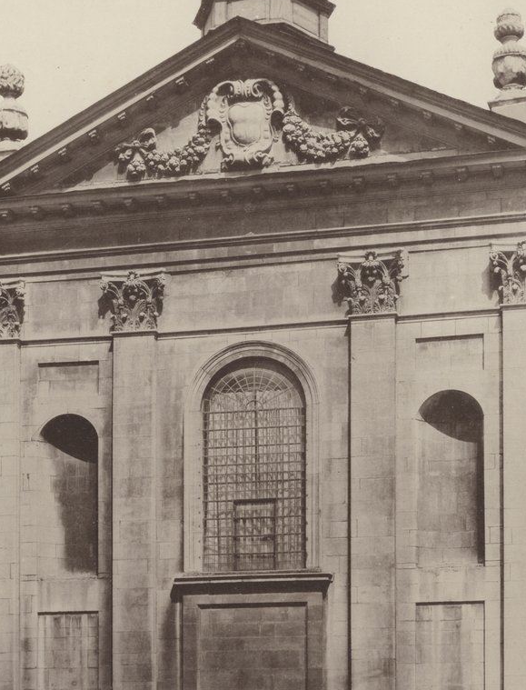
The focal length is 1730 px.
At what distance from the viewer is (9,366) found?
36820mm

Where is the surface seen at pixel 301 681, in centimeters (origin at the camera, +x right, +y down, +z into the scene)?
(74, 652, 3376)

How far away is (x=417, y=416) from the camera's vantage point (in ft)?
111

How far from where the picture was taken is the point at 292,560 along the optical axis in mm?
34540

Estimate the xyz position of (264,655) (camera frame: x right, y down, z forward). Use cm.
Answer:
(4, 609, 3421)

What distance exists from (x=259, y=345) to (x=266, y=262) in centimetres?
172

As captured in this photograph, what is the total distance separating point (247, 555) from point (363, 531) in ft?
8.94

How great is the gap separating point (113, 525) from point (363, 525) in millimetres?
5298

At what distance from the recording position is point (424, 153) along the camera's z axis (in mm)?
34329

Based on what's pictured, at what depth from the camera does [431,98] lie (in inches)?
1331

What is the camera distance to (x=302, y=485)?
34604 millimetres

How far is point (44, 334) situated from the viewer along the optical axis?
1450 inches

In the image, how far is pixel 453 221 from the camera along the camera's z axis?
34053 millimetres

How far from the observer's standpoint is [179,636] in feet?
114

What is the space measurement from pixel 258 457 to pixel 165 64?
8318 mm

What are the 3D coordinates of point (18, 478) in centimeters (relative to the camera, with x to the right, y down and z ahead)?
(-510, 279, 3647)

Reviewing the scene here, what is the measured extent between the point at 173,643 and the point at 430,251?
9295 millimetres

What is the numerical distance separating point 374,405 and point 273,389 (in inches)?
93.3
